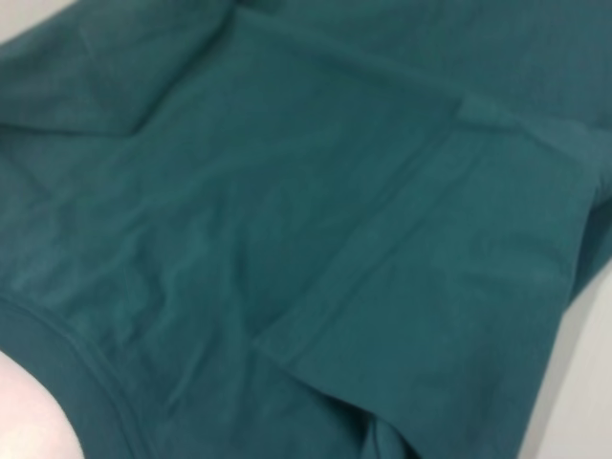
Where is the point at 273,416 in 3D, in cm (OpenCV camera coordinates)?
(-1.7, 8.1, 25.6)

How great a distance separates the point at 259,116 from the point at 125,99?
0.283 ft

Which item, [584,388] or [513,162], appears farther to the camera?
[513,162]

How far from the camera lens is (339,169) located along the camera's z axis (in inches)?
12.75

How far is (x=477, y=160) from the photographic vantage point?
31.0cm

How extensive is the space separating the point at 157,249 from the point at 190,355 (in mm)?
65

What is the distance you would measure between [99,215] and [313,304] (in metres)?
0.137

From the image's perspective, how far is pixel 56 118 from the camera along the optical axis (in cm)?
36.7

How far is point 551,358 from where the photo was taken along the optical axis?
0.859ft

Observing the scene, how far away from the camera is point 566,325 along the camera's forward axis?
268 millimetres

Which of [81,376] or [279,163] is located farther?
[279,163]

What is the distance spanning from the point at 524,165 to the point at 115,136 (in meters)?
0.239

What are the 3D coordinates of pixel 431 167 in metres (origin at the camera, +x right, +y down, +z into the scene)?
(0.065, -0.035, 0.315)

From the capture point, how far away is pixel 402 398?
0.808 ft

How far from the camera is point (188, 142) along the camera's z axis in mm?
349

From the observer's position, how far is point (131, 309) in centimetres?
29.6

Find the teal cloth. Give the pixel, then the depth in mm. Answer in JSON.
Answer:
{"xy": [287, 209], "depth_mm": 314}
